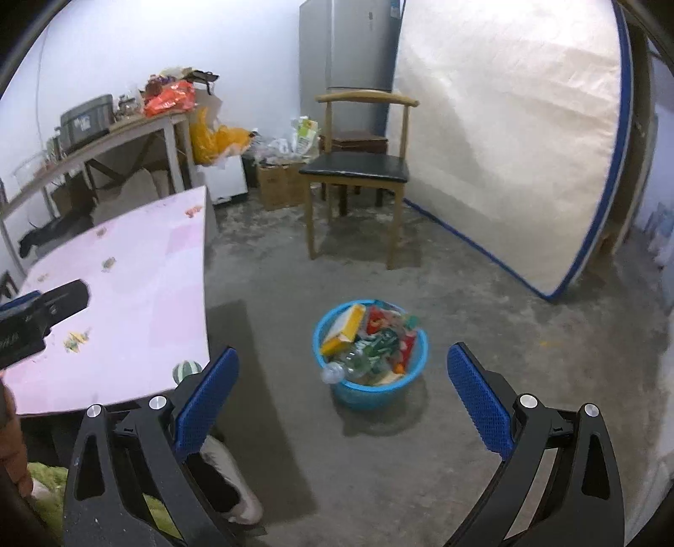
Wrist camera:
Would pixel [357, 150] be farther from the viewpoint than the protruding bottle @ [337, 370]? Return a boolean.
True
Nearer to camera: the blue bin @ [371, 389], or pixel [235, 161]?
Pretty sure it's the blue bin @ [371, 389].
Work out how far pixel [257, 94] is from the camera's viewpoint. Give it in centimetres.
About 165.6 centimetres from the camera.
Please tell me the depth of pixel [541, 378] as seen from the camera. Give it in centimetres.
Pixel [541, 378] sits about 62.7 centimetres away.
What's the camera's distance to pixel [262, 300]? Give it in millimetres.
Maybe 928 millimetres.
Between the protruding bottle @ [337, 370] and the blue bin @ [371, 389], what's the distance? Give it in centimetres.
It comes to 8.5 centimetres.
